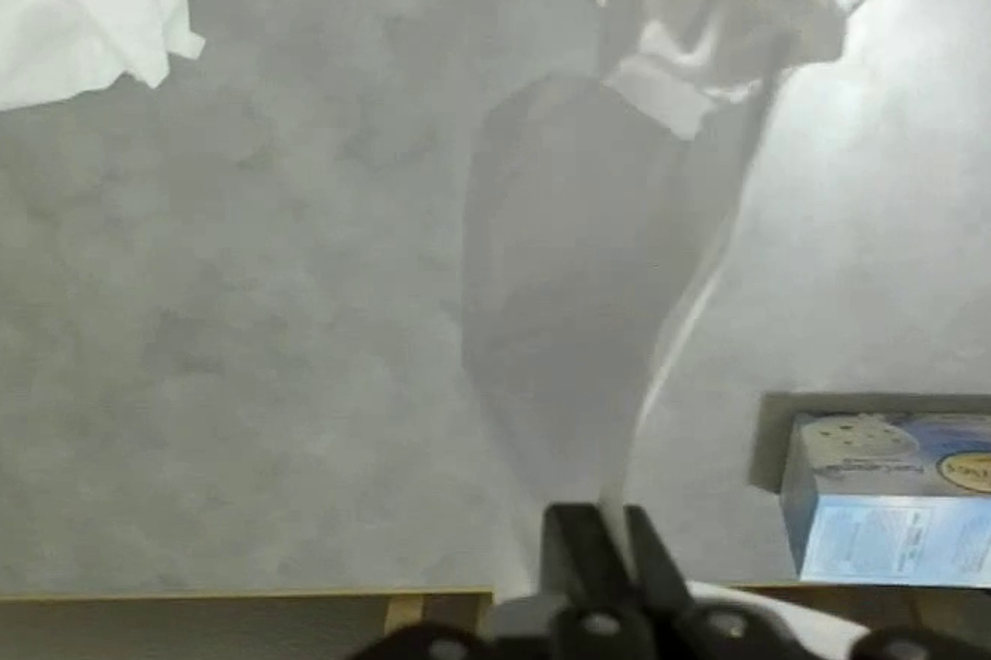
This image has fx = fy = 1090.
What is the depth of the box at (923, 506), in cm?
64.1
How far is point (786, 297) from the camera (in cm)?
62.7
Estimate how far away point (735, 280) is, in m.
0.624
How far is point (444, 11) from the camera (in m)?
0.551
